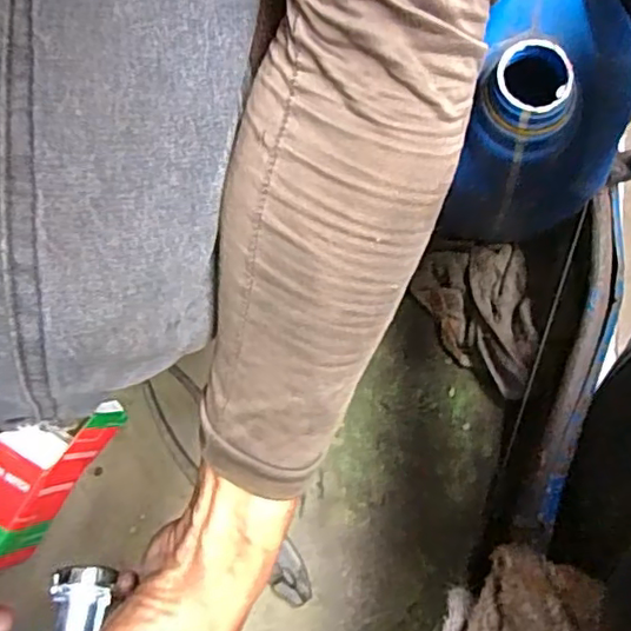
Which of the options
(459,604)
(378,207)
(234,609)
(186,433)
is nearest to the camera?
(378,207)

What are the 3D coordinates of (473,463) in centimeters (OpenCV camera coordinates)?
(14.6, 13.4, 61.5)

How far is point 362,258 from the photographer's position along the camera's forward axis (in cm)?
26.5

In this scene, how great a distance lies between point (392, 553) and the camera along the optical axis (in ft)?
2.05

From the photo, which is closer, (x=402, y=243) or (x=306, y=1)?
(x=306, y=1)

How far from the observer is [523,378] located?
570 mm

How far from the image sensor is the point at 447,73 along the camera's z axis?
0.24m

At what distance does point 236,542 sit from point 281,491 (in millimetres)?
30

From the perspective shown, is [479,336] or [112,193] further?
[479,336]

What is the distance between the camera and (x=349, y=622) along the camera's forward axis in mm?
633

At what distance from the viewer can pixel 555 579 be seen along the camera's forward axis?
0.40 m

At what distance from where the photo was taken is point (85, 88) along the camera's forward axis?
0.25m

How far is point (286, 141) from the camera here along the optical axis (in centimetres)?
26.4

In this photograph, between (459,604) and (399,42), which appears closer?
(399,42)

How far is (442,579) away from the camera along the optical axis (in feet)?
2.00

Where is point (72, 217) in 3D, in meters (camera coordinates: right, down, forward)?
(-0.085, -0.036, 0.250)

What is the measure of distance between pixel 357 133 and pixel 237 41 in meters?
0.08

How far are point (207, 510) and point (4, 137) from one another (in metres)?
0.18

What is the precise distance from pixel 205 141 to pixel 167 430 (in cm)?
45.0

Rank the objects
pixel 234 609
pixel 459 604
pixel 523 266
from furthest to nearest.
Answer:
pixel 523 266 → pixel 459 604 → pixel 234 609

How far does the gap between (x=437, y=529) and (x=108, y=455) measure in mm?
321

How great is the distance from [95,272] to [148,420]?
0.45m

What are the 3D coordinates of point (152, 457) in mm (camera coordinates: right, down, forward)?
(-149, 130, 684)
